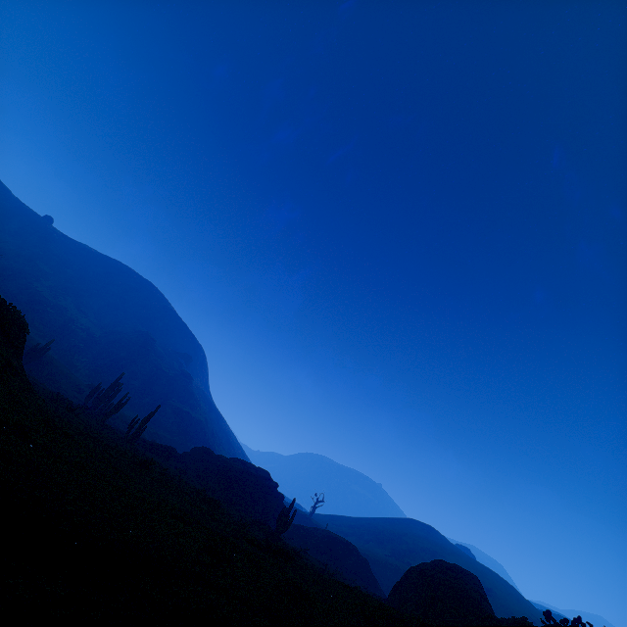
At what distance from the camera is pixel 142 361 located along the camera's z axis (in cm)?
7625

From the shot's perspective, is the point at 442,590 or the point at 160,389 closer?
the point at 442,590

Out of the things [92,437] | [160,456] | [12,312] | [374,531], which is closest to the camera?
[12,312]

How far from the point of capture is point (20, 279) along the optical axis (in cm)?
6862

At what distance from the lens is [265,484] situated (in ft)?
122

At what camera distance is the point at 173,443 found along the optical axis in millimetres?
62469

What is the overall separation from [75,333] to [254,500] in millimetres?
58906

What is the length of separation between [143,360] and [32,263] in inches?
1441

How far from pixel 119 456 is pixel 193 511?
5288mm

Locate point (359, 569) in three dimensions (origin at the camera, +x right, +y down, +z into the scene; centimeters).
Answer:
(577, 3246, 3972)

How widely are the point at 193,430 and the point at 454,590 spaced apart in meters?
64.0

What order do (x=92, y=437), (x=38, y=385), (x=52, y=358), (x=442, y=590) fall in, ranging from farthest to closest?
(x=52, y=358) → (x=38, y=385) → (x=442, y=590) → (x=92, y=437)

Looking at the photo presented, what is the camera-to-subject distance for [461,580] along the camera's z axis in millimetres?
20812

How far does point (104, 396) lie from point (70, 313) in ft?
158

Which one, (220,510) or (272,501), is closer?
(220,510)

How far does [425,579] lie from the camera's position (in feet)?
64.3

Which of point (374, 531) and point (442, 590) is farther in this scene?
point (374, 531)

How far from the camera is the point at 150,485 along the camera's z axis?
11.4 m

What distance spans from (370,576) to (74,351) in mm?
66612

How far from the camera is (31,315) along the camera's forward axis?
62000 mm

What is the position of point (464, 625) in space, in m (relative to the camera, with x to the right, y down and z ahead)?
(5.77, 11.90, 11.96)

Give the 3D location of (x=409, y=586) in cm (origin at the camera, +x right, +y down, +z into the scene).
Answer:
(607, 1718, 1973)

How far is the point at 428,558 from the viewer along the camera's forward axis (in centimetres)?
6738
